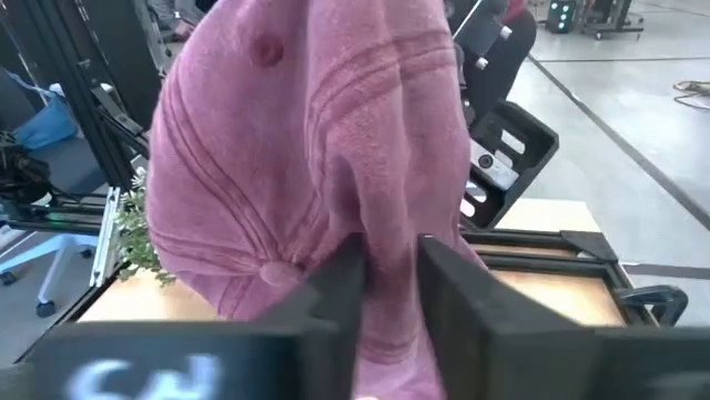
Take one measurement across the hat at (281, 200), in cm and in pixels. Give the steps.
Actual span ≈ 11.0 cm
Opposite edges: (146, 200), (460, 200)
Span in pixels = 460 − 146 = 314 px
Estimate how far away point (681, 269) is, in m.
1.670
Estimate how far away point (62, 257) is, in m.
1.684
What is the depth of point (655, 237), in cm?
186.0
